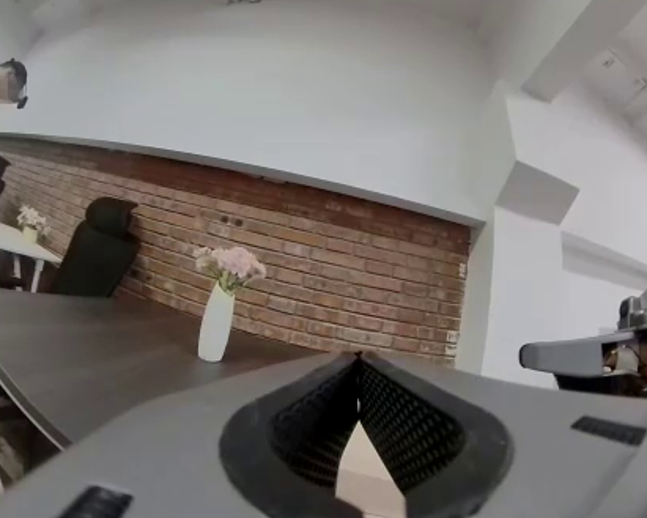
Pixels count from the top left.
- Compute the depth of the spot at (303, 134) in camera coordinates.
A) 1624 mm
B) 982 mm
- B)
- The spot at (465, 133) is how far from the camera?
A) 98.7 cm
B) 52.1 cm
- A)
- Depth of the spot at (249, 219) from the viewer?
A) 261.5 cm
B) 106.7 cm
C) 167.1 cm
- B)
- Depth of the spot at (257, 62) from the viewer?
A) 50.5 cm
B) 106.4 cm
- B)
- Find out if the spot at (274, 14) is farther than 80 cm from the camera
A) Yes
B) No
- A)
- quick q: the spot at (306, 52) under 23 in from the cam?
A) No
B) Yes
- A)
